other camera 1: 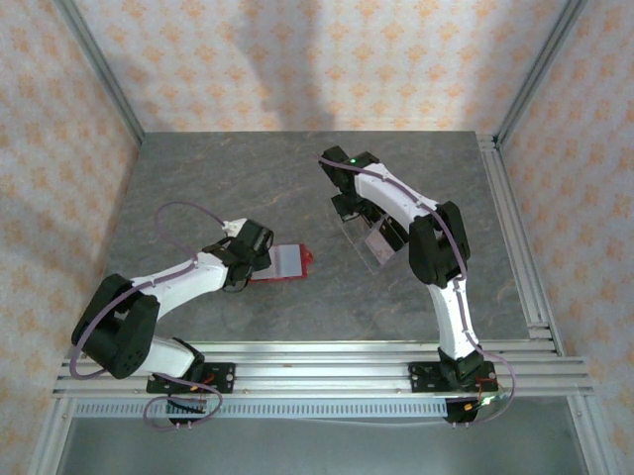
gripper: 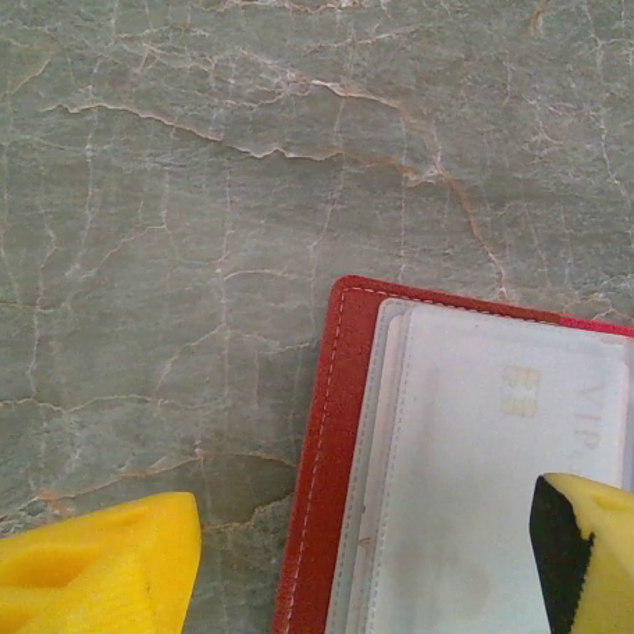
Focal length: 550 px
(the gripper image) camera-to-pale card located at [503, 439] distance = 13 centimeters
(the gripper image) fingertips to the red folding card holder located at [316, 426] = 4 centimeters
